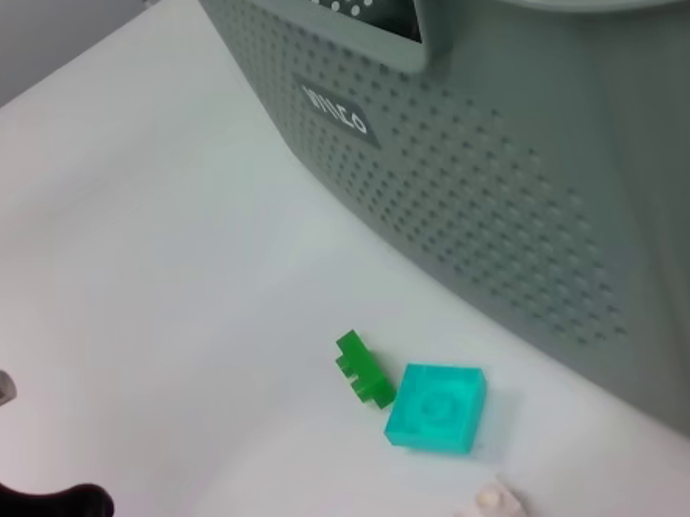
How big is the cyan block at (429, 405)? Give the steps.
Actual span ~ 3.3 cm
Endpoints: (395, 399), (479, 415)
Span in the image = sqrt((479 - 395)**2 + (415 - 399)**2) = 86 px
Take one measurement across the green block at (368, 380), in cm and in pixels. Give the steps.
Actual span ~ 3.4 cm
Endpoints: (340, 338), (386, 406)
Span in the image = sqrt((386 - 340)**2 + (406 - 338)**2) = 82 px
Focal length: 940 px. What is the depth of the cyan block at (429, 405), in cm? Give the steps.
Depth = focal length * actual span / span in the image = 940 * 3.3 / 86 = 36.1 cm
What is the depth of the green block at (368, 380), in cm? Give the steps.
Depth = focal length * actual span / span in the image = 940 * 3.4 / 82 = 39.0 cm
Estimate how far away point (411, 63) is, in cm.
26.0
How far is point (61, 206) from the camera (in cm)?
58.5
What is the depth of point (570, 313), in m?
0.309
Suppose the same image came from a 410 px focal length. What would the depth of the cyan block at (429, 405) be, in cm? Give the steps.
Depth = focal length * actual span / span in the image = 410 * 3.3 / 86 = 15.7 cm
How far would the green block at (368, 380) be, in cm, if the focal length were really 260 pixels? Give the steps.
Depth = focal length * actual span / span in the image = 260 * 3.4 / 82 = 10.8 cm
